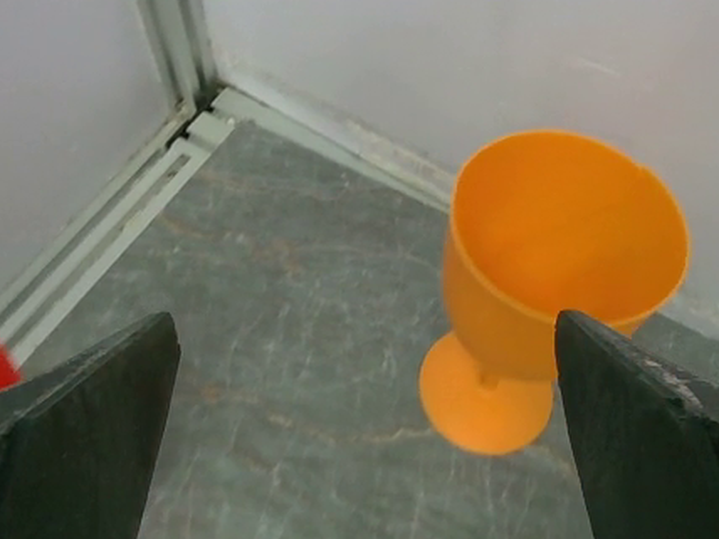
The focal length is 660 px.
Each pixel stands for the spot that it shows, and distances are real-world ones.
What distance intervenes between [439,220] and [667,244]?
0.207m

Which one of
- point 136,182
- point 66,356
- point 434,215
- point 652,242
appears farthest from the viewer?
point 136,182

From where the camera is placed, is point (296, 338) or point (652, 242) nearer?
point (652, 242)

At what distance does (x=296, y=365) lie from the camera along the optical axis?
373mm

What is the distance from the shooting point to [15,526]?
86 mm

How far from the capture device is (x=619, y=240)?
0.803 ft

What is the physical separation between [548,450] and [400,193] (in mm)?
184

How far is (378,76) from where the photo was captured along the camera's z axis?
40.0 cm

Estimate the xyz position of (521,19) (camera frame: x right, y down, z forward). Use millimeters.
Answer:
(79, -122, 311)

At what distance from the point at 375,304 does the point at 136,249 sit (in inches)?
6.04

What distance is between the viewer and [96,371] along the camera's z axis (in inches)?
4.42

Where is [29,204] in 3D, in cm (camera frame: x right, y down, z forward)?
(-21.5, -4.3, 42.7)

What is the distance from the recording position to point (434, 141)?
0.415m

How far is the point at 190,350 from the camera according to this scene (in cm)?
37.7

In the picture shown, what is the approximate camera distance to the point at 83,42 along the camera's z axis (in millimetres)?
406

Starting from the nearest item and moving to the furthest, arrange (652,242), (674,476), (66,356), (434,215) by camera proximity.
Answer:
(674,476) → (652,242) → (66,356) → (434,215)

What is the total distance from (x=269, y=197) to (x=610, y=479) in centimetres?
34.3

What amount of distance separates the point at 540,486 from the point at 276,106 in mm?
307

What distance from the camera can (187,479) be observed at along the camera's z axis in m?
0.342

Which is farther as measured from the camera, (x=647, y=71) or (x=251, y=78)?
(x=251, y=78)

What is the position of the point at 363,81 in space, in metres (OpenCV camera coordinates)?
(0.003, -0.119, 0.410)

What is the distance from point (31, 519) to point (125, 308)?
0.315m

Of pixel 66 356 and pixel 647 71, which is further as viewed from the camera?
pixel 66 356
